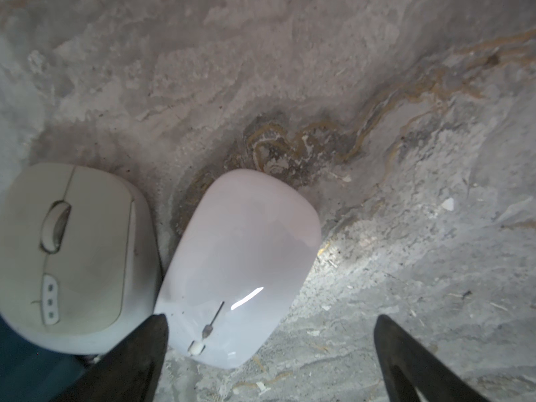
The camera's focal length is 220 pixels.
Horizontal direction for moving the glossy white mouse at 243,265 to the cream mouse at 72,250? (left/right)
left
If the gripper has to get closer to the glossy white mouse at 243,265, which way should it move vertically in the image, down or up?
up
